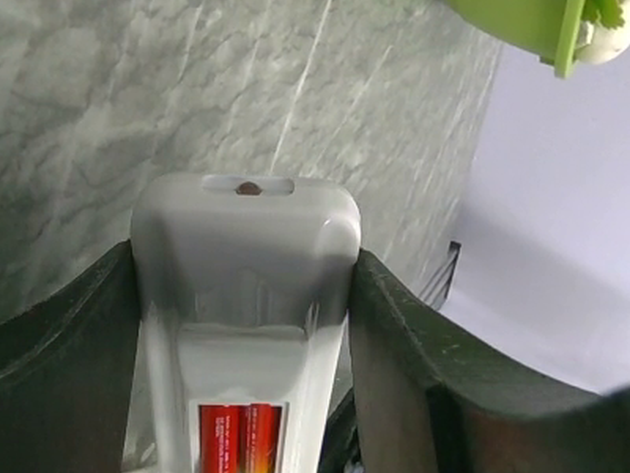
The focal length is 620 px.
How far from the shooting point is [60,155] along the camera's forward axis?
0.441ft

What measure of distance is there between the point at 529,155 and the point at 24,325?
646 mm

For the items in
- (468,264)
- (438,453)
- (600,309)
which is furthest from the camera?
(468,264)

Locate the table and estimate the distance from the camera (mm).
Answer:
(10,43), 112 mm

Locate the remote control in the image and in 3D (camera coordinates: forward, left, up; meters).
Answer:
[243, 350], at (0.144, 0.017, -0.026)

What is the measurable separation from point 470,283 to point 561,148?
19.6cm

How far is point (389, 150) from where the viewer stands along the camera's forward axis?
365mm

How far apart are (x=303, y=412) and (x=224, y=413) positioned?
20 mm

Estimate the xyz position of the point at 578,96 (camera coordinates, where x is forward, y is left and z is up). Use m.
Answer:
(0.624, -0.264, 0.140)

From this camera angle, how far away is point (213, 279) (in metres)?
0.13

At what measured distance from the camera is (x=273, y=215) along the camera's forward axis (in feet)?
0.42

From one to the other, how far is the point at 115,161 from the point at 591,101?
0.58 m

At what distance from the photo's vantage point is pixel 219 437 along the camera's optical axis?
16.5 cm

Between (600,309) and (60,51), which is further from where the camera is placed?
(600,309)

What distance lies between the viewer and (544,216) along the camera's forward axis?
2.256 ft

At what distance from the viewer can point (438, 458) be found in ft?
0.21

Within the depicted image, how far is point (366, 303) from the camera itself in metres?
0.12

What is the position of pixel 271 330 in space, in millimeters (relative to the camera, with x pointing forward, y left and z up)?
(141, 10, -21)

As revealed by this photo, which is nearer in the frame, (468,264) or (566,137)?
(566,137)
